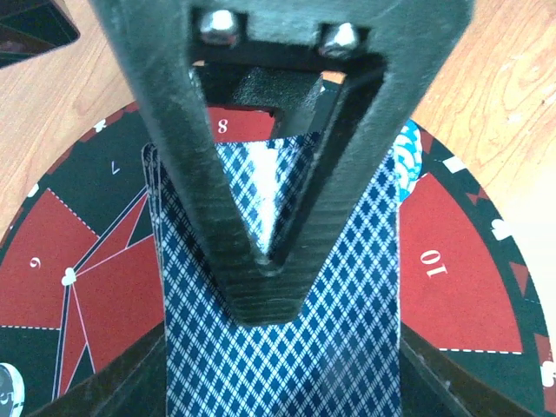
The picture puts the surface at column 110, row 367 at a depth of 2.5 inches.
The z-distance from the camera to the surface at column 71, row 175 is 13.5 inches.
From the viewpoint of this photo, the surface at column 465, row 247 is 9.7 inches away.
Seen from the camera, the surface at column 340, row 226 lies at a depth of 3.0 inches.
The picture puts the surface at column 144, row 261 at a depth of 11.8 inches.
The surface at column 69, row 316 has a depth from the camera of 11.9 inches.
Straight-line distance, the surface at column 71, row 175 to the surface at column 200, row 148: 13.4 inches.
